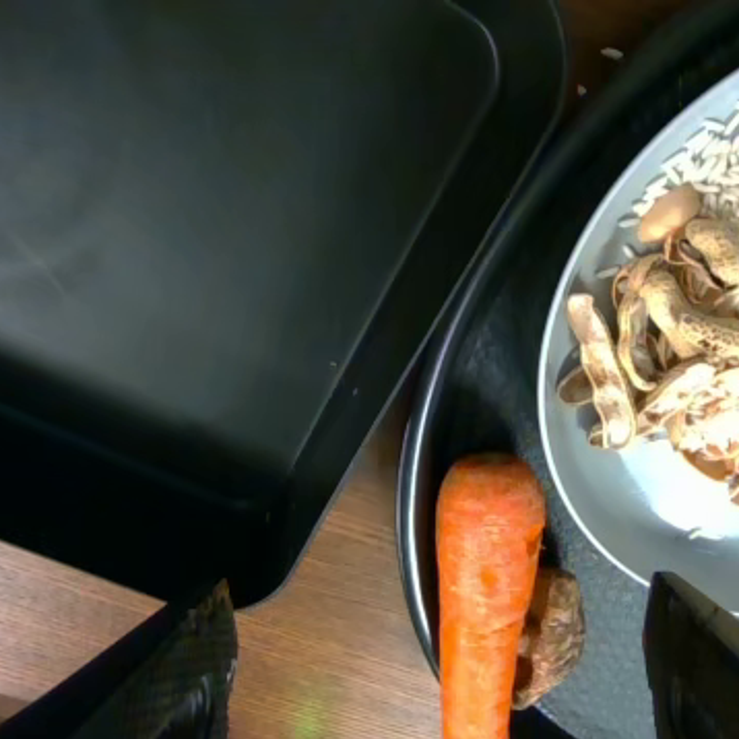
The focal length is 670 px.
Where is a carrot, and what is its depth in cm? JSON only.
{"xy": [492, 498], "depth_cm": 19.4}
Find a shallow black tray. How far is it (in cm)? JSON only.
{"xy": [143, 205], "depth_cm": 18.5}
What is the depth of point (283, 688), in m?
0.265
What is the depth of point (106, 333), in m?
0.199
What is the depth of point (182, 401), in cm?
20.9
